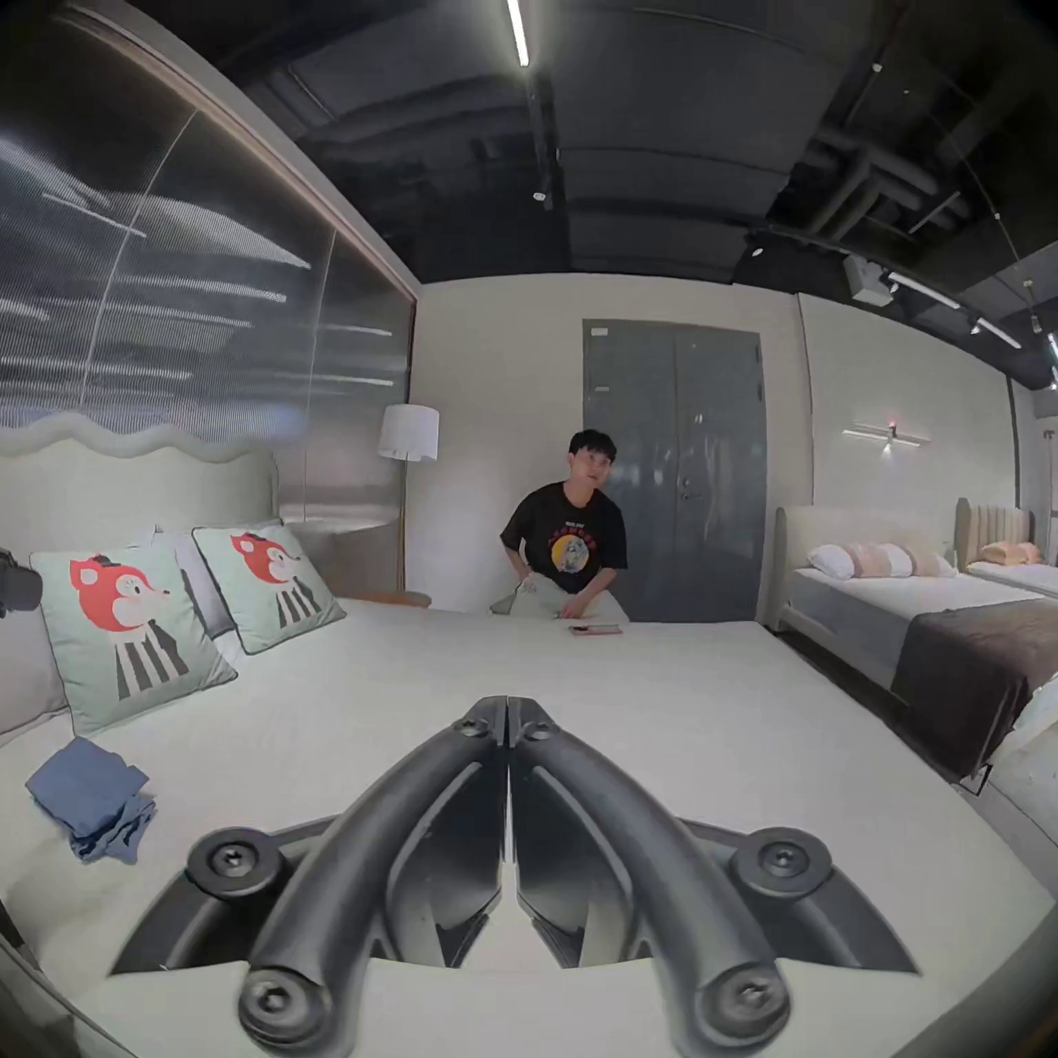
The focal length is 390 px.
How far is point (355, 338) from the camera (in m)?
2.164
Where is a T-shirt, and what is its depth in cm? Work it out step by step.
Pixel: (570, 541)
Edge pixels: (526, 496), (610, 568)
Span in the image = √((610 - 526)² + (568 - 496)²) = 111 px
Real span ≈ 48.6 cm
Depth = focal length × real span / span in the image = 390 × 48.6 / 111 = 170.8 cm
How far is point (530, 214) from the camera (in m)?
2.652
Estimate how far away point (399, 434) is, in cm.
217.8
